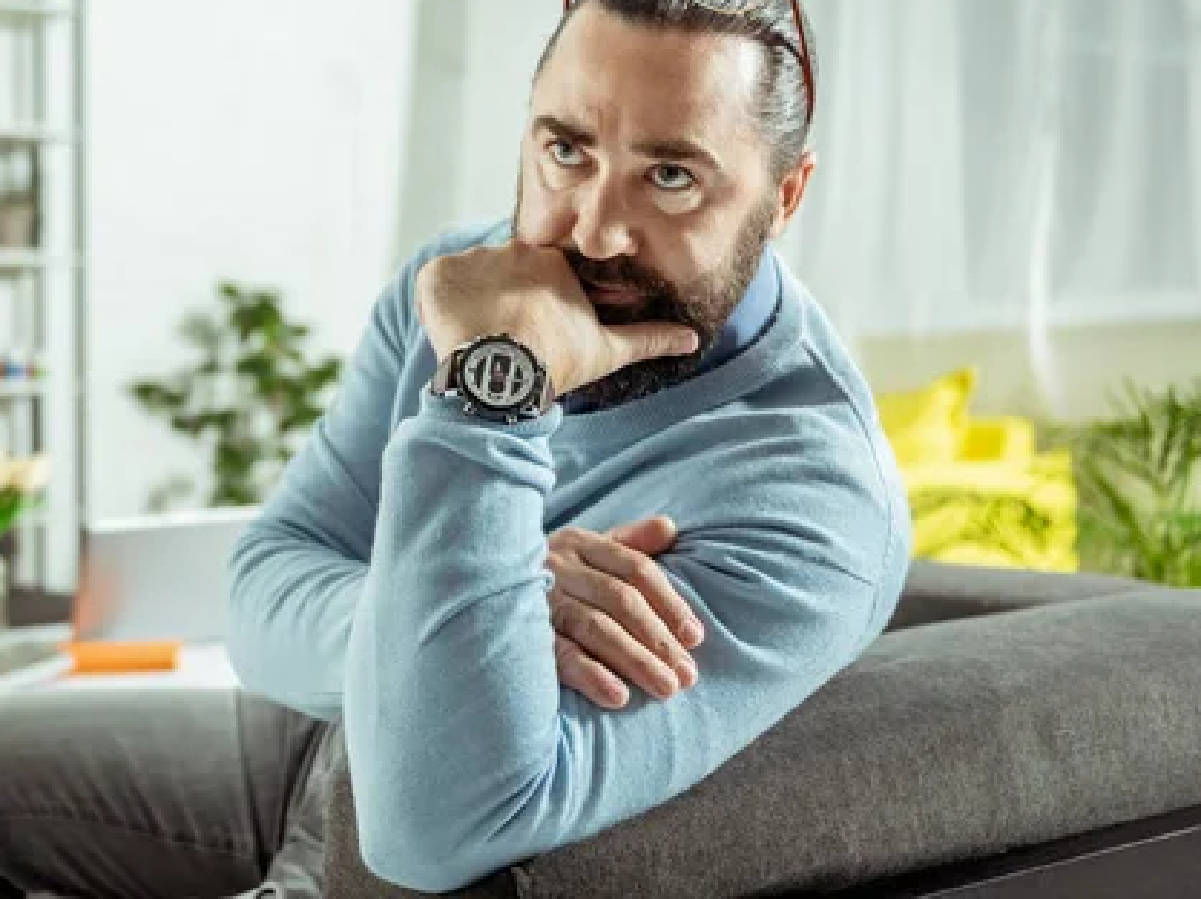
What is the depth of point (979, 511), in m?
2.539
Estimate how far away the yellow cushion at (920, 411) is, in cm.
276.6
